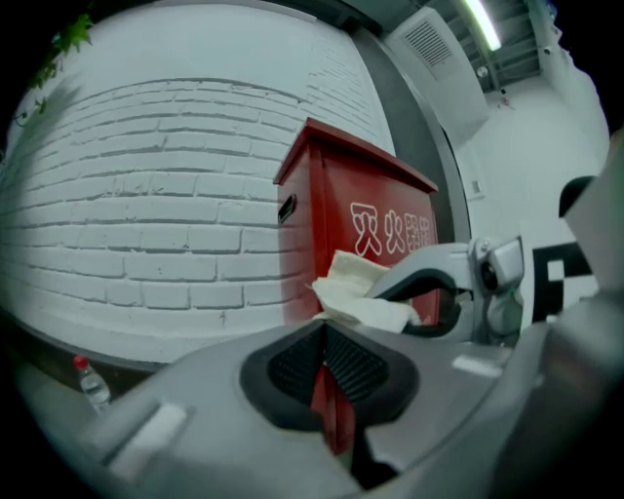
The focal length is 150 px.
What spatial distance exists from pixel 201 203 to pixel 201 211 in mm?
21

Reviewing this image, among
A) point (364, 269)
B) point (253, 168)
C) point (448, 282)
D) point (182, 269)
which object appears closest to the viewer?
point (448, 282)

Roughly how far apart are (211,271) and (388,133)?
3.022ft

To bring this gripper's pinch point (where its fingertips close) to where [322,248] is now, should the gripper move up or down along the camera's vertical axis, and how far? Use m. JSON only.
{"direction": "up", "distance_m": 0.053}

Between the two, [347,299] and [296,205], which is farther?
[296,205]

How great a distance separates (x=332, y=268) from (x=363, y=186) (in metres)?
0.121

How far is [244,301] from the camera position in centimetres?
31.0

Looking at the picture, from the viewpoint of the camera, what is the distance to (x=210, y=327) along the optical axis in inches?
10.46

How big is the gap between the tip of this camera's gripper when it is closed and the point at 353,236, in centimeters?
9.4

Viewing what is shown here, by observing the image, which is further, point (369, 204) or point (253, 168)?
point (253, 168)

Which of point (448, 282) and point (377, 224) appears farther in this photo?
point (377, 224)

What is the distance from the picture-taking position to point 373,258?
17.8cm

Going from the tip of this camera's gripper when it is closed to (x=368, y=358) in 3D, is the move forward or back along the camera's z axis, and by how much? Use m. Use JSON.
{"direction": "back", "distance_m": 0.052}

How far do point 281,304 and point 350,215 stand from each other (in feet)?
0.940

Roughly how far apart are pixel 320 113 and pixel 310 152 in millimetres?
488

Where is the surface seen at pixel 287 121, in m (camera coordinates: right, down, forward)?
(-0.094, -0.403, 0.378)

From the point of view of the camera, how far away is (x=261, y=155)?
1.125 feet

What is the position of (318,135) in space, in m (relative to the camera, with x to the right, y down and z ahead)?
(0.002, -0.133, 0.150)

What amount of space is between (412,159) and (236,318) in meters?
0.841

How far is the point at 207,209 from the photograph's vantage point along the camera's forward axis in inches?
11.12

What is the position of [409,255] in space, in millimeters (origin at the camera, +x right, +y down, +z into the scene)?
(85, 7, 121)

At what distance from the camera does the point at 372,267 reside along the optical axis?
0.144m

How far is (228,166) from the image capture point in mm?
304

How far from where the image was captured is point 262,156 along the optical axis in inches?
13.55

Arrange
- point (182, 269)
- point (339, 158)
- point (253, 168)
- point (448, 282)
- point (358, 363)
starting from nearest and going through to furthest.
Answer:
point (358, 363) → point (448, 282) → point (339, 158) → point (182, 269) → point (253, 168)

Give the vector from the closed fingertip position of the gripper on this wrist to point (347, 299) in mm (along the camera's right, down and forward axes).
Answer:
(20, -7, 17)

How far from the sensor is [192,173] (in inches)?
10.38
